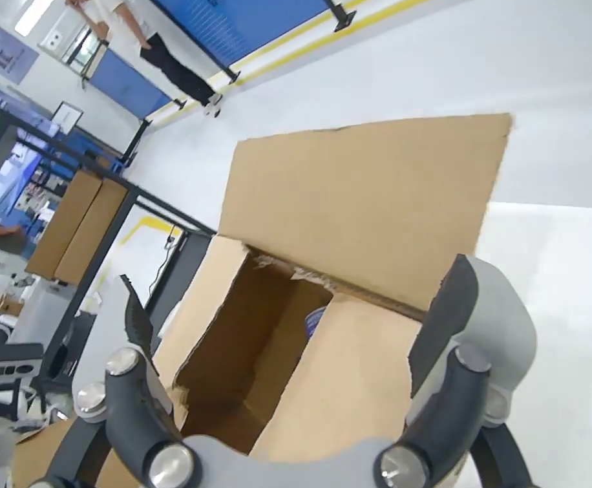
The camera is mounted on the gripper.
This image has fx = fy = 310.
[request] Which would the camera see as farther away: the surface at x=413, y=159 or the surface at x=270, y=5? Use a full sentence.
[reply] Of the surface at x=413, y=159 and the surface at x=270, y=5, the one farther from the camera is the surface at x=270, y=5.
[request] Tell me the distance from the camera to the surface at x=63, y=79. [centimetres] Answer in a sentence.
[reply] The distance between the camera and the surface at x=63, y=79 comes out to 305.4 cm.
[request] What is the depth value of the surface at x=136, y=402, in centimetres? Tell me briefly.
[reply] The surface at x=136, y=402 is at a depth of 7.0 cm.
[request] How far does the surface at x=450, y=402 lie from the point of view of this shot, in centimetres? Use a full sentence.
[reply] In this image, the depth of the surface at x=450, y=402 is roughly 6.6 cm.
